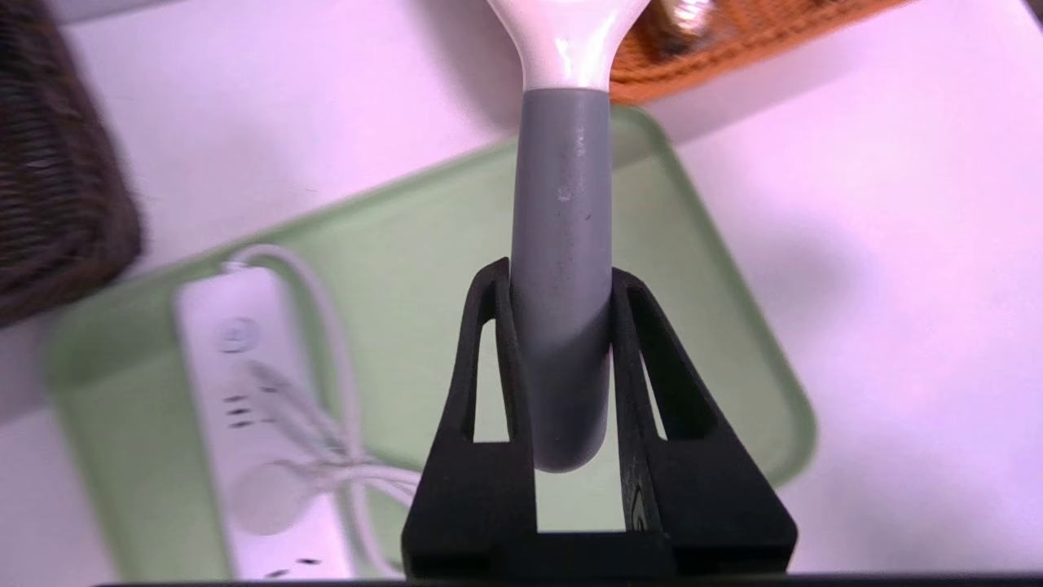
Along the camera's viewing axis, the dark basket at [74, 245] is 198mm out.
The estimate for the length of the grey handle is 91mm.
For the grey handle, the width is 24mm.
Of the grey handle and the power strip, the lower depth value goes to the grey handle.
